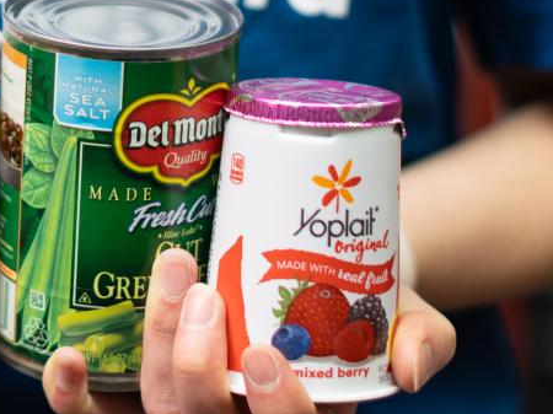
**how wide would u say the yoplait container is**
54 millimetres.

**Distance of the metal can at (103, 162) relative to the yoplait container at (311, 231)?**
64 millimetres.

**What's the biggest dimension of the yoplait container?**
95 millimetres.

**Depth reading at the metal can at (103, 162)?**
717 millimetres.

